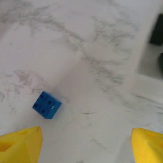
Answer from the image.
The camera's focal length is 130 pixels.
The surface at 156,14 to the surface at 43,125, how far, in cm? Around 26cm.
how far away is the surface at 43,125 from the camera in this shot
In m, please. Around 0.22m.
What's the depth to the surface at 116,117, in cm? Looks like 19cm.
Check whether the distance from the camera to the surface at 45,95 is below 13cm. No
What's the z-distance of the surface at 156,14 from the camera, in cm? Roughly 22cm from the viewpoint.
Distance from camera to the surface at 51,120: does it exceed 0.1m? Yes
